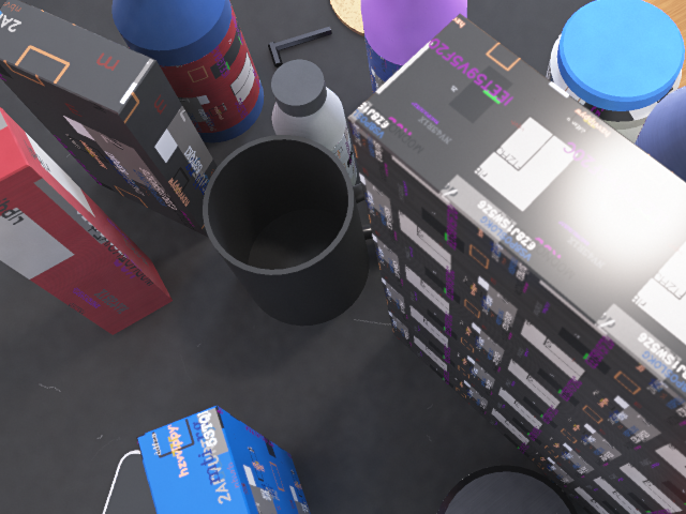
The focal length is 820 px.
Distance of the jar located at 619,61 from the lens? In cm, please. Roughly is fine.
The camera is 48 cm from the jar located at 619,61.
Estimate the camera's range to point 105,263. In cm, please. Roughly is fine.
I'd say 47 cm.
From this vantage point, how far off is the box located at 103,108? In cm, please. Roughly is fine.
Roughly 42 cm.
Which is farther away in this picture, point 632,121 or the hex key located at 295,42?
The hex key located at 295,42 is more distant.
